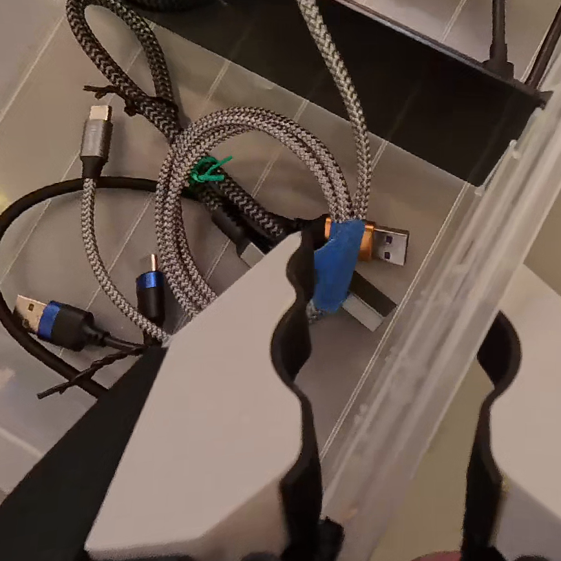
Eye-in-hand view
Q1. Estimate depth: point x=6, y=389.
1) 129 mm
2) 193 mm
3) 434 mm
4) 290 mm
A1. 2

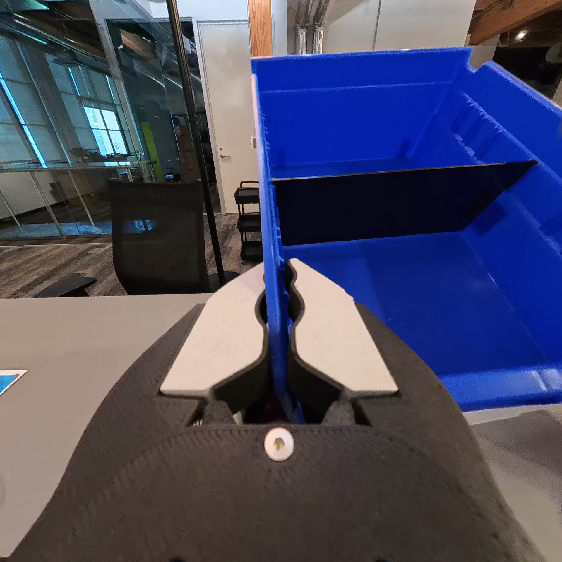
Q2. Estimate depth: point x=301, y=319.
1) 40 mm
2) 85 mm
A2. 2

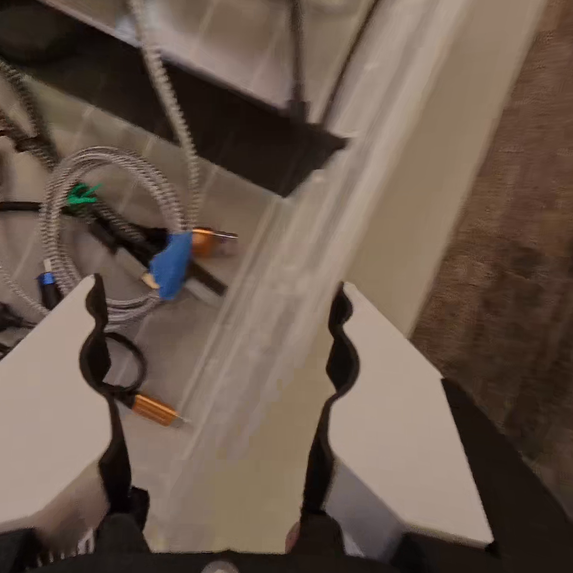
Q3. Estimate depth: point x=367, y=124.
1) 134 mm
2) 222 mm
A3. 1

